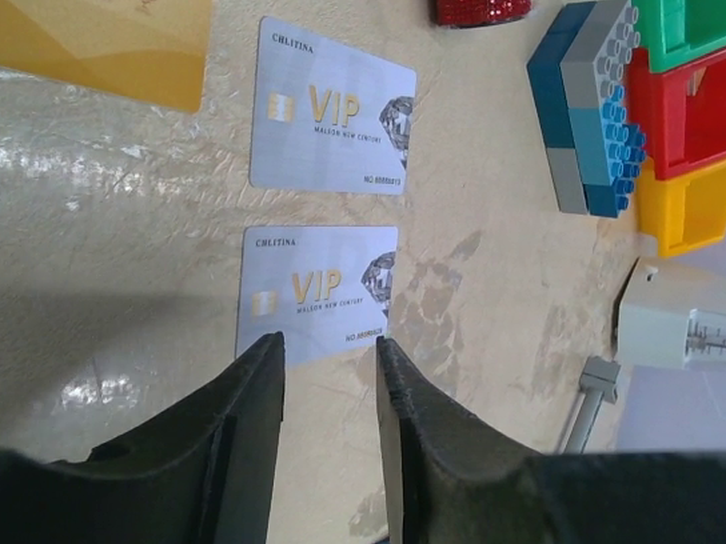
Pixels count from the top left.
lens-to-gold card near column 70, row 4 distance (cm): 12
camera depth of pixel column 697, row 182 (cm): 61
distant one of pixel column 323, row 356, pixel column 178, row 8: pixel column 323, row 356
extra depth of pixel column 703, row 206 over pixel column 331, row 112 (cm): 40
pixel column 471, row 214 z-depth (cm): 29
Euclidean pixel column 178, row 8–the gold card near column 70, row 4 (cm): 3
